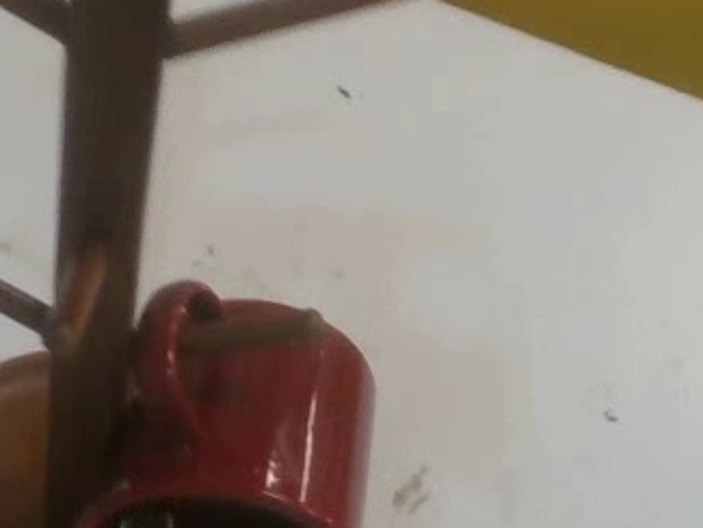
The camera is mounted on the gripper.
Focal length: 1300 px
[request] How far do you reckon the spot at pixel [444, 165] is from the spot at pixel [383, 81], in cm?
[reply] 6.4 centimetres
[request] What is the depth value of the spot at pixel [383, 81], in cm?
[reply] 71.2 centimetres
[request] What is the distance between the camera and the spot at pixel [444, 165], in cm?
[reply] 68.1 centimetres
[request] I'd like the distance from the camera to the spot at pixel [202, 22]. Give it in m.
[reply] 0.306 metres
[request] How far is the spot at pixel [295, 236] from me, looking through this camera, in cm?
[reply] 63.3 centimetres
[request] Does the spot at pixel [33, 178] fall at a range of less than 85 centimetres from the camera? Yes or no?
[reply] yes
